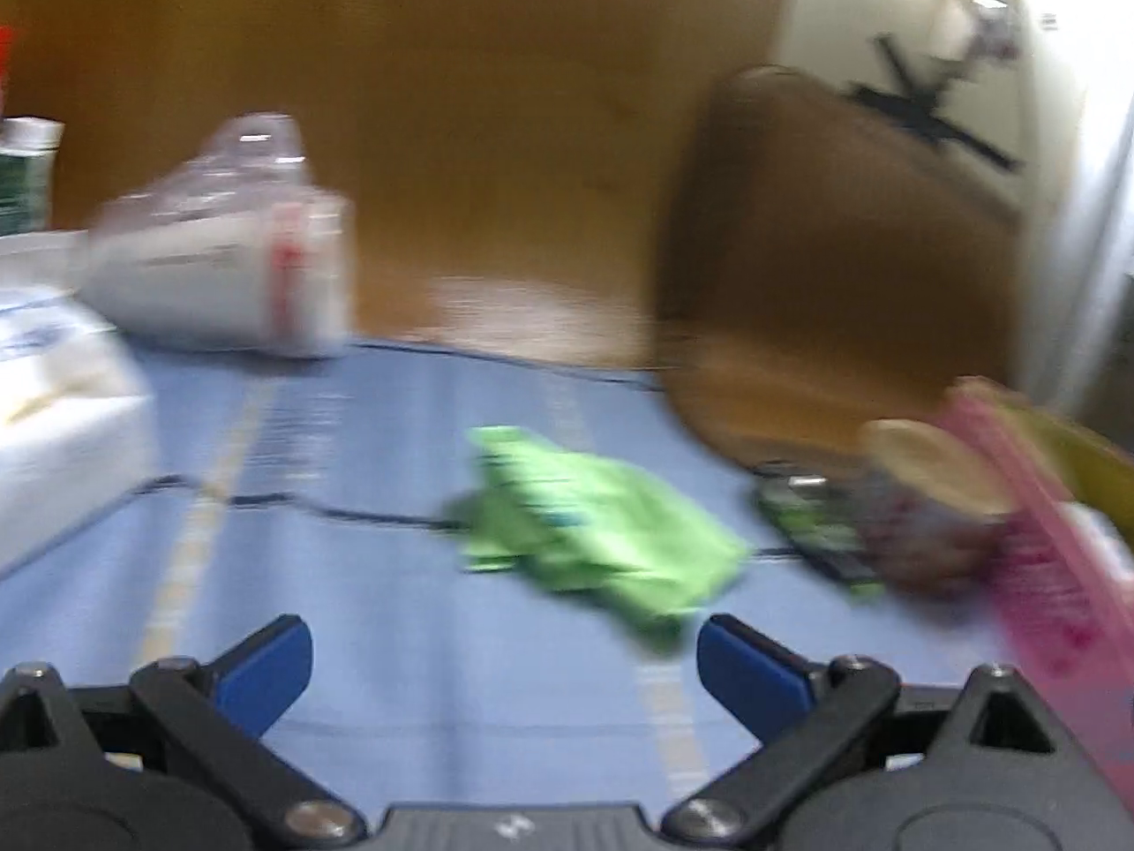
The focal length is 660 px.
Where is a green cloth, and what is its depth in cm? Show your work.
Location: (588, 523)
Edges: (482, 488), (724, 587)
Apparent size = √((724 − 482)² + (587 − 488)²) = 261 px
Actual size ≈ 9.7 cm
Distance from the camera = focal length × actual size ÷ apparent size = 660 × 9.7 ÷ 261 = 24.5 cm
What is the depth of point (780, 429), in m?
0.378
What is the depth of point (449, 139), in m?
0.381
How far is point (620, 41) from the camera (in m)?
0.358
